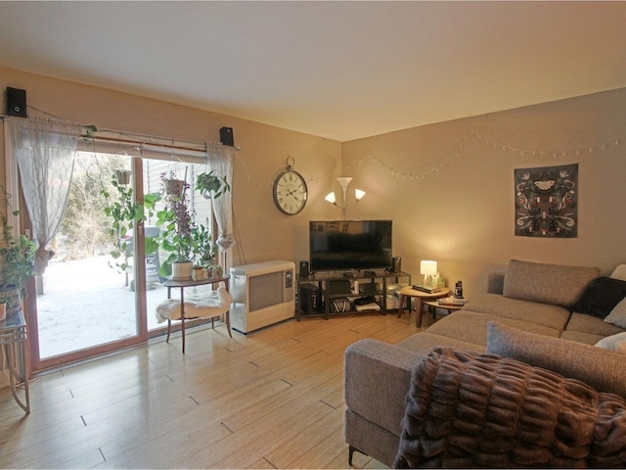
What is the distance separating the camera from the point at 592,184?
10.6ft

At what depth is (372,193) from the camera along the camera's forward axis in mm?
4992

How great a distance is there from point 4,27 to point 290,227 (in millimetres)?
3231

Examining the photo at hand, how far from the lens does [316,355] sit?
3.16m

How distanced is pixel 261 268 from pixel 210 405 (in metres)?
1.68

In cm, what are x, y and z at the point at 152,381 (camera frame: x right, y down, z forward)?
(-128, 117, 270)

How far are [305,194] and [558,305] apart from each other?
3140mm

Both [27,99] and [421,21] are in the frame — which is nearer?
[421,21]

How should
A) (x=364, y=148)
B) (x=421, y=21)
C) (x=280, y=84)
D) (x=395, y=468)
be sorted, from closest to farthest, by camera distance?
(x=395, y=468), (x=421, y=21), (x=280, y=84), (x=364, y=148)

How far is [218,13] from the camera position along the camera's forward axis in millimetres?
1850

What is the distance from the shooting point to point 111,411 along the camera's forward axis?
7.54 ft

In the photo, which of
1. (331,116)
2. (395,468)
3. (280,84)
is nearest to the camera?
(395,468)

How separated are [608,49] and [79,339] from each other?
4.79 meters

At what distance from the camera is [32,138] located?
2.62 meters

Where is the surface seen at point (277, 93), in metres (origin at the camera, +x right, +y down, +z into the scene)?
(-0.33, -1.31, 3.13)

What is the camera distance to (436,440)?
1248 mm

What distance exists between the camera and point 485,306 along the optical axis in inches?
124

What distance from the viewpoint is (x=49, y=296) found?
2.93 meters

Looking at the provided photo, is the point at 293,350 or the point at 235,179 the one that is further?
the point at 235,179

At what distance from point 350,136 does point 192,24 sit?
10.6ft

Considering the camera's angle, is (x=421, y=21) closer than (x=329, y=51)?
Yes

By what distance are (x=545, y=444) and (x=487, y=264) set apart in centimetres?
314

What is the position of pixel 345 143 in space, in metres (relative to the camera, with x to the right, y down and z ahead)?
(0.51, -1.43, 5.28)
